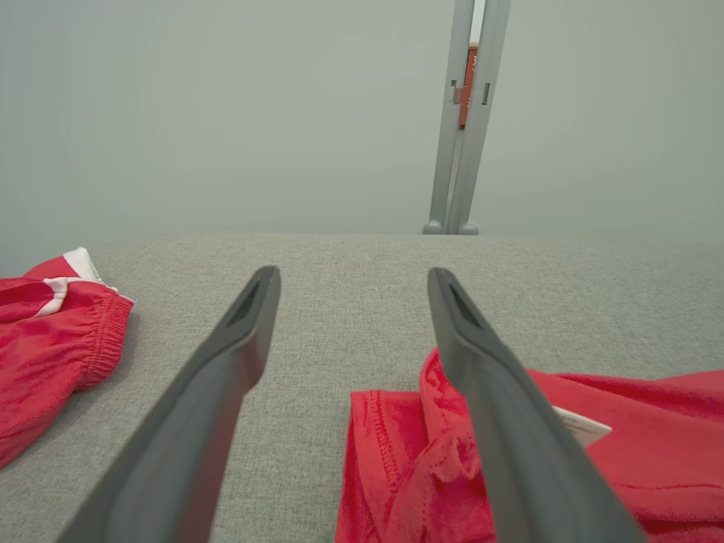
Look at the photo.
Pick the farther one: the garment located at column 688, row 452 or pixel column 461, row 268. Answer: pixel column 461, row 268
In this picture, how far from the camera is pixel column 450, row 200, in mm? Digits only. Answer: 733
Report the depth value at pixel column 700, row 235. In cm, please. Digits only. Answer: 76.4
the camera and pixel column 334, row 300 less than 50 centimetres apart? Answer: yes
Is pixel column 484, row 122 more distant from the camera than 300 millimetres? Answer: yes
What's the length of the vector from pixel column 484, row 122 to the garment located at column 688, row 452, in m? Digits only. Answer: 0.571
